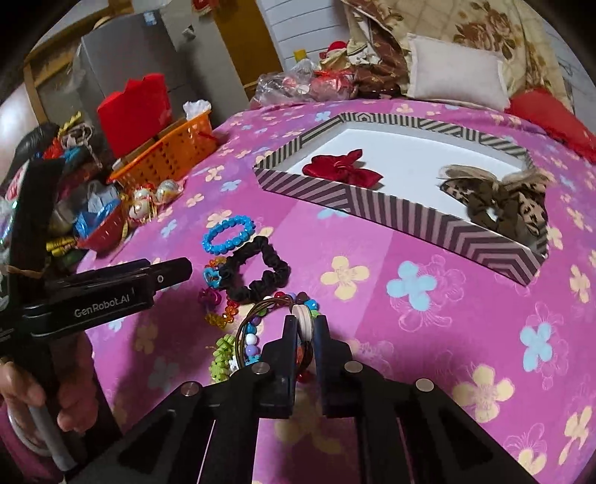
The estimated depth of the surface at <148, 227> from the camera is 37.0 cm.
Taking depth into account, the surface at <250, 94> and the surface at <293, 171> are 132.4 cm apart.
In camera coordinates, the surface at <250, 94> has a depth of 116.2 cm.
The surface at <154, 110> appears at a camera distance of 38.4 cm.
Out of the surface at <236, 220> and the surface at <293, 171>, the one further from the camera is the surface at <293, 171>.
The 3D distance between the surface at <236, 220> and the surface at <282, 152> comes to 12.4 cm.
